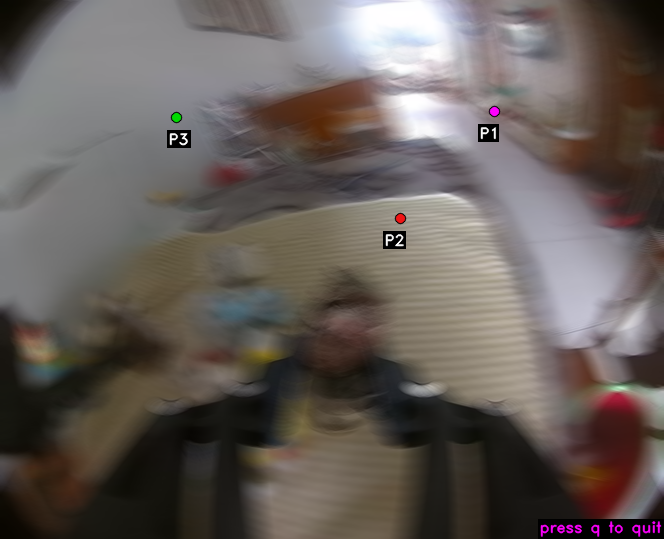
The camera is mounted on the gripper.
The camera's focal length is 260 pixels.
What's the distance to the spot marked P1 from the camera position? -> 2341 mm
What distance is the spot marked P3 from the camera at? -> 759 mm
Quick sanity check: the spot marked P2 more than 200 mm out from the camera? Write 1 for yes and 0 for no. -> 1
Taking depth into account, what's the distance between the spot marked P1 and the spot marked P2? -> 3581 mm
